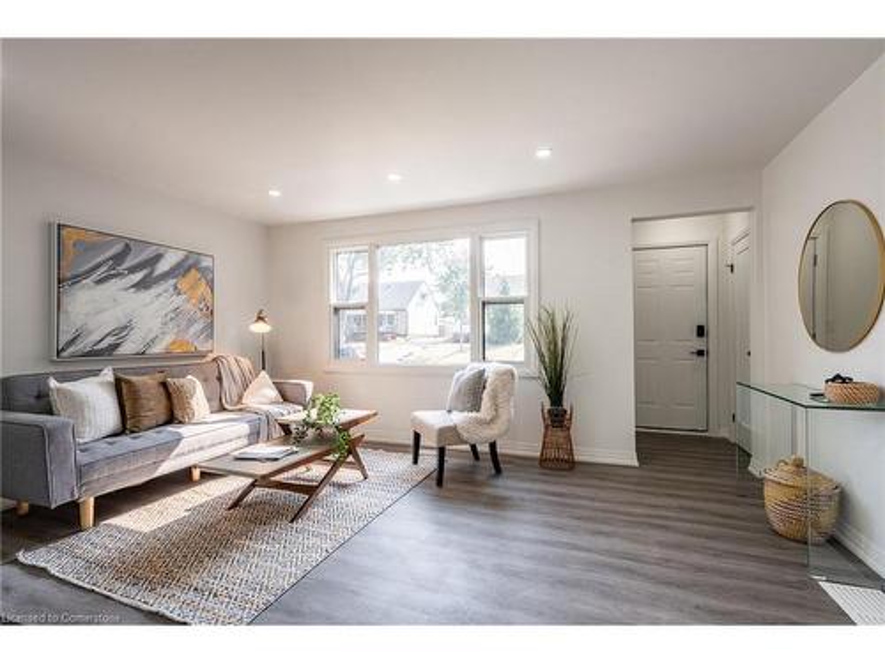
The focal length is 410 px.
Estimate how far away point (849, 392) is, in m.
1.896
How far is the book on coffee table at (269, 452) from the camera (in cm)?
252.0
